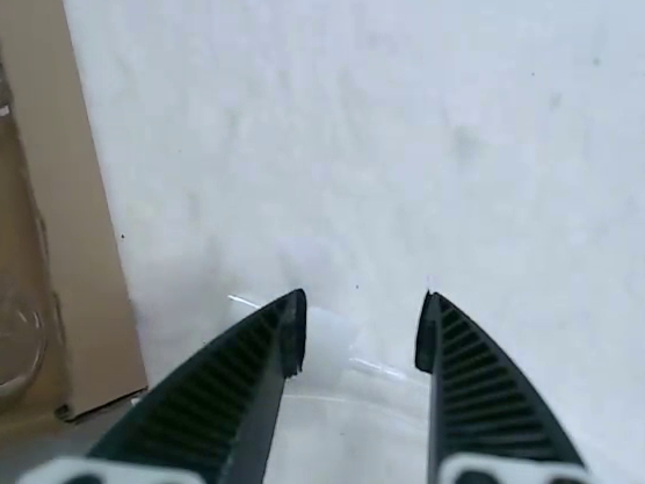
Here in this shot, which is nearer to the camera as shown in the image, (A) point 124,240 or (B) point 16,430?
(B) point 16,430

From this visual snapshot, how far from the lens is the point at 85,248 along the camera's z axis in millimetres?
164

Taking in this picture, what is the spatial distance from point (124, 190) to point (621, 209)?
0.18 m

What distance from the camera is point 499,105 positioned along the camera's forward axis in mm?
189

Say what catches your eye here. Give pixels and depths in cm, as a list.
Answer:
- cardboard box (88, 268): 16.1 cm

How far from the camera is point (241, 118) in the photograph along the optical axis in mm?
194

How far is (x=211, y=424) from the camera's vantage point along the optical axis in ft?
0.30

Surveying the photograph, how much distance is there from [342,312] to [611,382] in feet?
0.30

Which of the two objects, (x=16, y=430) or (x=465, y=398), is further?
(x=16, y=430)

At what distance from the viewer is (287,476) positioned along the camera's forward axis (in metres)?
0.17

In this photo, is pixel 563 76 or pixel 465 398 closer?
pixel 465 398

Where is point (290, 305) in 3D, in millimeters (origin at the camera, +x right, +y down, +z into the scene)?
(-8, 16, 135)

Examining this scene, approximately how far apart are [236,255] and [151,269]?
0.03 m

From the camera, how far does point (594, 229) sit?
7.07 inches

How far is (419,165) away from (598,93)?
7.0cm

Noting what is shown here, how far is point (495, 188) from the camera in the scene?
0.604 feet

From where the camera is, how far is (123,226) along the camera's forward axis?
0.621ft

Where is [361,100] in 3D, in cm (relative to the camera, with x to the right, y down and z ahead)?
(1.4, -5.2, 19.2)
